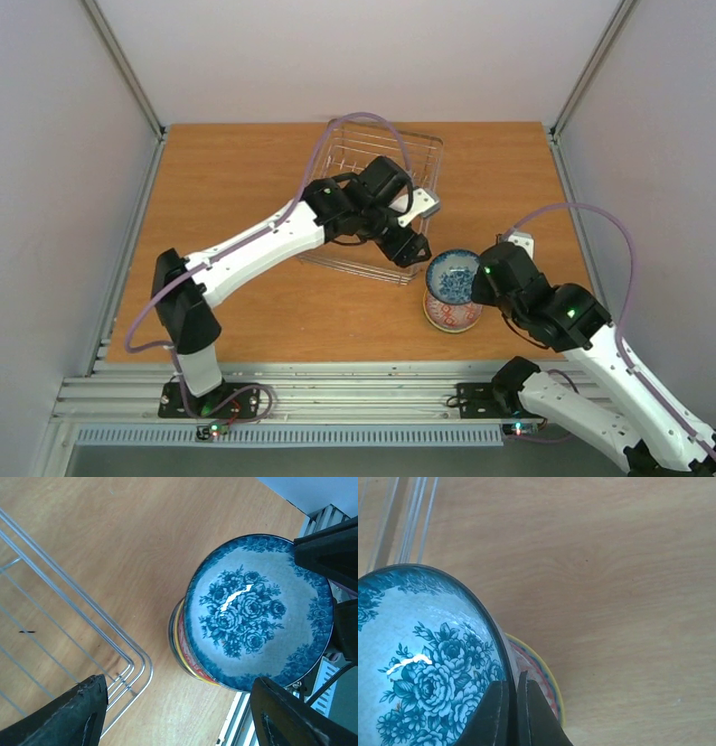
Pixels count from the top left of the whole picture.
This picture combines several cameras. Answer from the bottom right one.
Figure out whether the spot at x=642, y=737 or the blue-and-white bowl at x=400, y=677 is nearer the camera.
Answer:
The blue-and-white bowl at x=400, y=677, it seems.
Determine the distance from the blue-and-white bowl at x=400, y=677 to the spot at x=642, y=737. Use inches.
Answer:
Estimated: 8.7 in.
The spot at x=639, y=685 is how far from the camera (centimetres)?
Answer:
About 28.5 cm.
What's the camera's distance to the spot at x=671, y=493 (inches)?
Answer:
Maybe 12.6 in.
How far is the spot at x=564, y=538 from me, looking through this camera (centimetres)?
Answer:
Roughly 31.7 cm.
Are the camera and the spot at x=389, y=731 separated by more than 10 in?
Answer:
Nope
